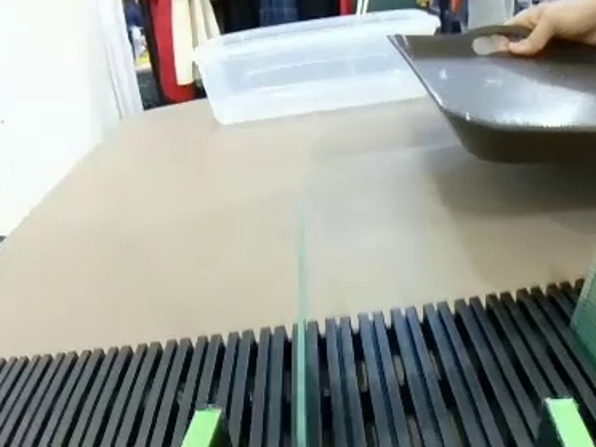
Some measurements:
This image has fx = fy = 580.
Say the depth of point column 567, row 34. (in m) Approximately 0.592 m.
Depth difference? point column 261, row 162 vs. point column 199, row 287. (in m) It's 0.224 m deeper.
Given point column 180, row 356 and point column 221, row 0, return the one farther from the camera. Point column 221, row 0, it's more distant.
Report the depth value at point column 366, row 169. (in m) 0.525 m.
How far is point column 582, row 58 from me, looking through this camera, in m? Around 0.579 m.
